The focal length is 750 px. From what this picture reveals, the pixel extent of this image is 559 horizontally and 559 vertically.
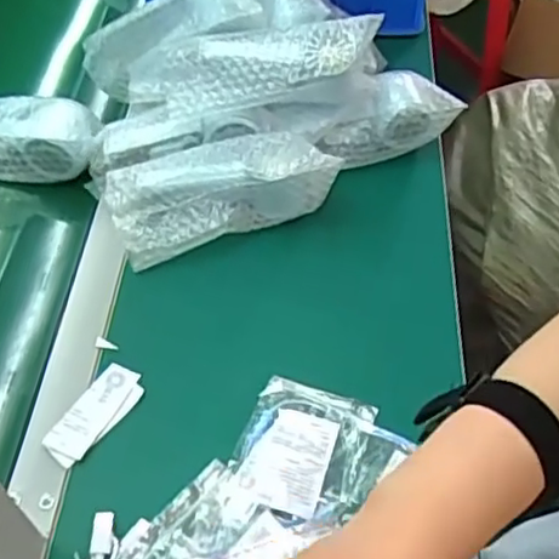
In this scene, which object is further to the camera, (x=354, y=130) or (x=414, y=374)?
(x=354, y=130)

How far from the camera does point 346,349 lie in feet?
2.160

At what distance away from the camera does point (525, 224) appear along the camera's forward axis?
117.4 centimetres

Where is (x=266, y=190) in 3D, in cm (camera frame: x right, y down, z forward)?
(-1.1, -8.1, 67.4)

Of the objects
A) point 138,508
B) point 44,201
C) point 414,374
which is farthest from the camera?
point 44,201

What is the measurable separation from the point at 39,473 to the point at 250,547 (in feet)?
0.574

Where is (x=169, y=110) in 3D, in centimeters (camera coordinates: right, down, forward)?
(-10.5, -16.2, 71.3)

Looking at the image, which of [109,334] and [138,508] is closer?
[138,508]

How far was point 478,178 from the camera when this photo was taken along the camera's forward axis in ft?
4.614

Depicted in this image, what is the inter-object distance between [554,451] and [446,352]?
0.296m

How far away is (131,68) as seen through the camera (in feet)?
2.592

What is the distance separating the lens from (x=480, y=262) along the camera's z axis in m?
1.246

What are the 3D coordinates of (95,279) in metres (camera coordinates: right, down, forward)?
(-0.167, -0.001, 0.694)

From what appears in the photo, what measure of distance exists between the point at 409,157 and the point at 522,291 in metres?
0.525

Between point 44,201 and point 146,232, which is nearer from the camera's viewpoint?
point 146,232

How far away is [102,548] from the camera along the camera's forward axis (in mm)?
534

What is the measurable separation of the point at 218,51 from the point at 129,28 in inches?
4.72

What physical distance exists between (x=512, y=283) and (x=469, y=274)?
0.084m

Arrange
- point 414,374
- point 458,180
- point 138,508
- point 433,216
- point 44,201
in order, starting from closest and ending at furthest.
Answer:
point 138,508, point 414,374, point 433,216, point 44,201, point 458,180

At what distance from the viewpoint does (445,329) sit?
2.177ft

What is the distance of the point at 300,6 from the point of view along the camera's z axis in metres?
0.730

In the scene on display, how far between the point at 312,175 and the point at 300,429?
222 mm

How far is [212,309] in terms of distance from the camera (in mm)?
662
